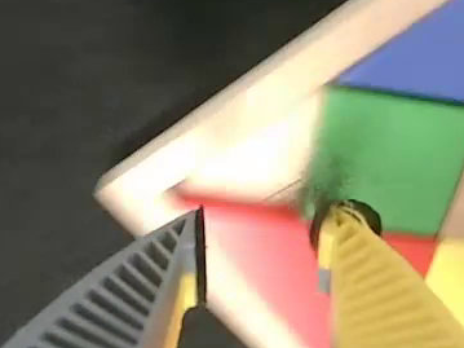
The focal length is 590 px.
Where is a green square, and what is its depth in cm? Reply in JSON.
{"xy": [392, 153], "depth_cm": 13.4}
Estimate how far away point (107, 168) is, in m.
0.141
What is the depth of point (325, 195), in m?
0.140
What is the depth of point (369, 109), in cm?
12.9
